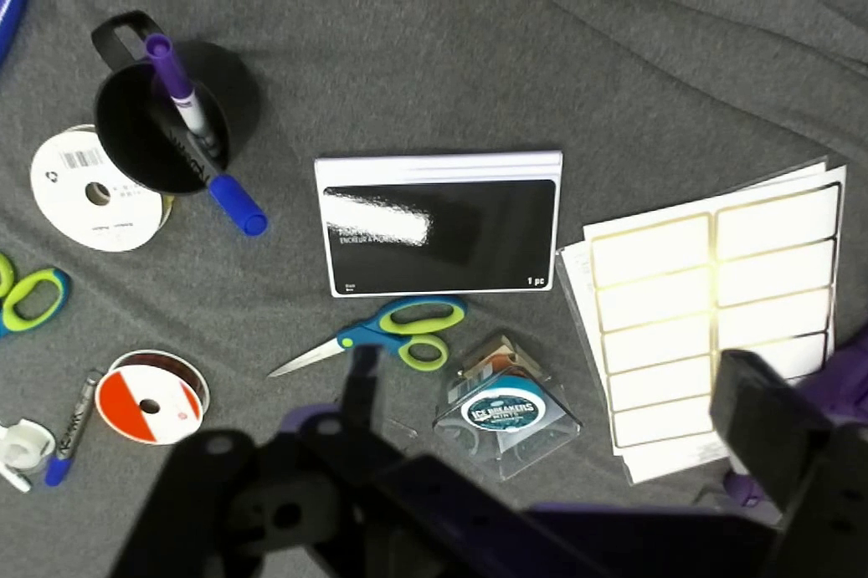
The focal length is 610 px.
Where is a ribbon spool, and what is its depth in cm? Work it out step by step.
Pixel: (153, 396)
Edge pixels: (107, 374), (201, 421)
Size in the image = √((201 − 107)² + (421 − 374)²) = 105 px
Actual size ≈ 9.8 cm
Distance = focal length × actual size ÷ size in the image = 610 × 9.8 ÷ 105 = 56.9 cm
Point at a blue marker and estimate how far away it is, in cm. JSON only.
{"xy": [60, 462], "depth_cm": 66.2}
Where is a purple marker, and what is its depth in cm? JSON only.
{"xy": [157, 43], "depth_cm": 31.7}
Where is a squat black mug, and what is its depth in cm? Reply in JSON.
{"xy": [142, 151], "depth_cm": 40.1}
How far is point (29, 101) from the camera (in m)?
0.470
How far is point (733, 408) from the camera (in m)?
0.152
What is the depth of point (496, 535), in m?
0.081
